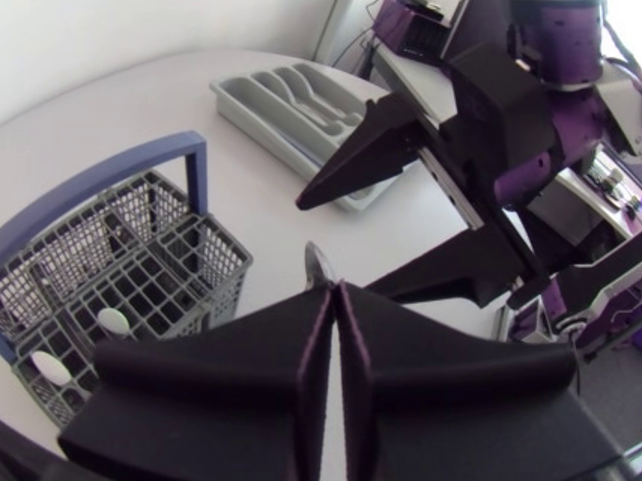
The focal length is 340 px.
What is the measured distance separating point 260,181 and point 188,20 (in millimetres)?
523

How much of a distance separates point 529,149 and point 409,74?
3.682 ft

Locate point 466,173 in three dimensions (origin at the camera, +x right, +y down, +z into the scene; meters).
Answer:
(0.077, -0.034, 0.166)

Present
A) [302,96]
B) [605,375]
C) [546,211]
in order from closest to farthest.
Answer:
[302,96]
[605,375]
[546,211]

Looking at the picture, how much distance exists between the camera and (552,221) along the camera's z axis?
6.871 ft

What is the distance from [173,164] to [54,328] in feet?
1.14

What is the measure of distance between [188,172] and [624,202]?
72.72 inches

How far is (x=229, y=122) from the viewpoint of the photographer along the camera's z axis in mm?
585

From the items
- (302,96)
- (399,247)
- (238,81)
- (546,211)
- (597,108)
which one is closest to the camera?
(597,108)

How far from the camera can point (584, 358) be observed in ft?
5.02

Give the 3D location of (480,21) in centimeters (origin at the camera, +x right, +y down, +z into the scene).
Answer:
(56.9, -76.7, 93.3)

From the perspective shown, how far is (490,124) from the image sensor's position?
13.4cm

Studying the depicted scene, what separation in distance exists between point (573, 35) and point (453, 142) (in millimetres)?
97

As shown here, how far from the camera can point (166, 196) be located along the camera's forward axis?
0.30 meters

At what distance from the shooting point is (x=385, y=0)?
115.0cm

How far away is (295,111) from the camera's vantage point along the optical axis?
57.8cm

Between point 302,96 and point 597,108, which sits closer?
point 597,108

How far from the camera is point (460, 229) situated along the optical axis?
23.92 inches

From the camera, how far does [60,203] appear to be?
0.15 metres

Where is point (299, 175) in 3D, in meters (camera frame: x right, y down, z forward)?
(-0.035, -0.108, 0.555)

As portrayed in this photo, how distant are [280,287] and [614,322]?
183.5cm

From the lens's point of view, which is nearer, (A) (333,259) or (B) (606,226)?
(A) (333,259)

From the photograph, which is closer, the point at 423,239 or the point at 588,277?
the point at 588,277
